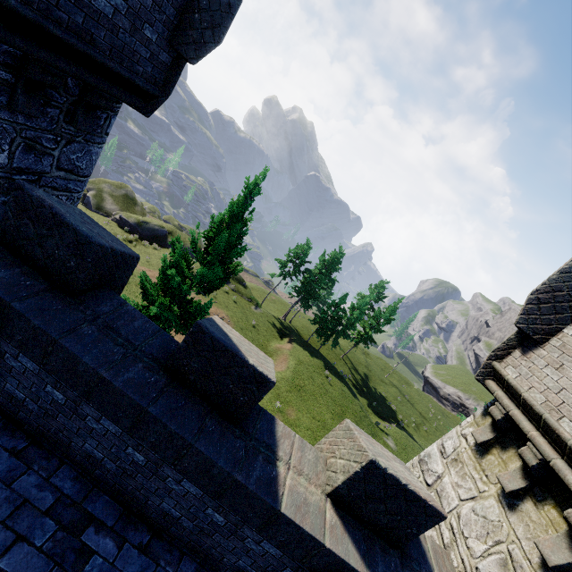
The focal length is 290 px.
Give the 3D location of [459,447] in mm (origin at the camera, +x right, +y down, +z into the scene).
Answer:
(3647, 3384, 6000)

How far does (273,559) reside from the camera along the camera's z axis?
3.80m

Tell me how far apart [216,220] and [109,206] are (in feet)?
132

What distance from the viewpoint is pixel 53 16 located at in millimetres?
3605

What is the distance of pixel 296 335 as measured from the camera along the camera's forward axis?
129 feet

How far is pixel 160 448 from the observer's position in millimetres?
3637

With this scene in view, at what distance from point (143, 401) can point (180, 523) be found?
1.91 m

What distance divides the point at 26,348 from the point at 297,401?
82.9 ft

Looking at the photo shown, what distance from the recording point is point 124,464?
12.6ft

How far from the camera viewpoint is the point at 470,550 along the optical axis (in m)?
4.62

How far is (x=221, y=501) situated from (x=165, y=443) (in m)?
1.05

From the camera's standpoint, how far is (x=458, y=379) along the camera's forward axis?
6581cm

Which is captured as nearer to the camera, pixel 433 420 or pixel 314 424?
pixel 314 424

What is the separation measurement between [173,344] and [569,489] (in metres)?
5.90

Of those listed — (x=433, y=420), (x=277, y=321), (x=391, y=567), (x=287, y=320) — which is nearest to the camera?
(x=391, y=567)

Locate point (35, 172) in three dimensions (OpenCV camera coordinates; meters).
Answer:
(-4.63, -2.11, 5.29)

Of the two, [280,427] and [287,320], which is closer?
[280,427]

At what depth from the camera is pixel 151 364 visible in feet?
13.3

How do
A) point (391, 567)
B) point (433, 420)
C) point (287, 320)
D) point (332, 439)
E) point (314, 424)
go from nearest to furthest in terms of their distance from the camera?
1. point (391, 567)
2. point (332, 439)
3. point (314, 424)
4. point (287, 320)
5. point (433, 420)

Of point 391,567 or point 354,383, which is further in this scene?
point 354,383

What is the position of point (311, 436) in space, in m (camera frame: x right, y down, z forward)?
(2.07, 12.21, 23.19)

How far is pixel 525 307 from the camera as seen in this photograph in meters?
5.71

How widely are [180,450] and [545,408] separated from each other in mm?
5611
